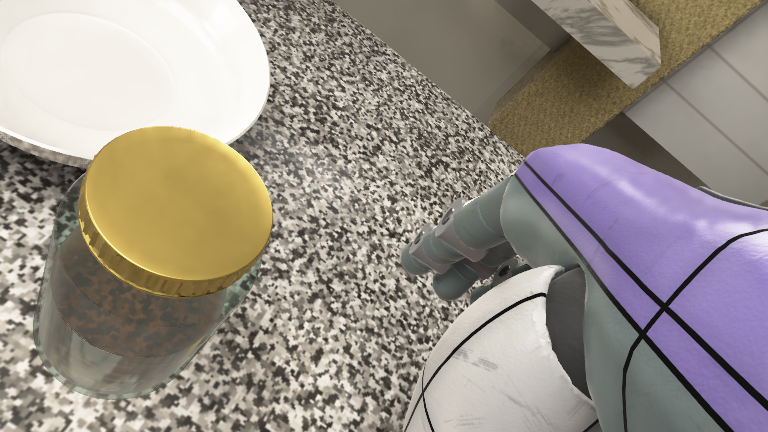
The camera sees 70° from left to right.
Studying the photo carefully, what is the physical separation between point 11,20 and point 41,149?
16.2 centimetres

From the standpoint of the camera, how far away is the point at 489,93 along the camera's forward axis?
4.301 ft

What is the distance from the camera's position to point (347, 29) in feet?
2.264

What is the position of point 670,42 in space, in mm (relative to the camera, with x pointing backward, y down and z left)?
(-914, -289, -477)

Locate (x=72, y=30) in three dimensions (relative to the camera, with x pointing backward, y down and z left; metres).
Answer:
(-0.458, -0.155, 0.260)

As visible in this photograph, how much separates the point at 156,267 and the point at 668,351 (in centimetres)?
21.0

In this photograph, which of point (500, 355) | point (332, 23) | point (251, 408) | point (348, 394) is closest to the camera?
point (500, 355)

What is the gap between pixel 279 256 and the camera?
0.460 meters

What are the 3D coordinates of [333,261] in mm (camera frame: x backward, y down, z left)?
(-487, 40, 45)

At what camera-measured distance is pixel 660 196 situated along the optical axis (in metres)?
0.088

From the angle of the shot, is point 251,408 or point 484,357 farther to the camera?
point 251,408

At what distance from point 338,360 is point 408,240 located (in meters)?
0.157

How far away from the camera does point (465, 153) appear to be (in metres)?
0.686

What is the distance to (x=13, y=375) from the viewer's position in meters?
0.319

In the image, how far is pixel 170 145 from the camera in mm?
265

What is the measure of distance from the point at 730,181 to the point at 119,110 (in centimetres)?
110.0

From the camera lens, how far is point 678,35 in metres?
0.904

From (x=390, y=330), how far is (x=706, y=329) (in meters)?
0.430

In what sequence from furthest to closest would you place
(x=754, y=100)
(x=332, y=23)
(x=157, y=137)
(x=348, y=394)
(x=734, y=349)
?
(x=754, y=100), (x=332, y=23), (x=348, y=394), (x=157, y=137), (x=734, y=349)

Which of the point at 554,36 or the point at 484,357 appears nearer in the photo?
the point at 484,357

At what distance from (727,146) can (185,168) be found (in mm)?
1083

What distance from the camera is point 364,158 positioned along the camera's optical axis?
581 mm

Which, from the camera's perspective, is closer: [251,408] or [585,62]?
[251,408]
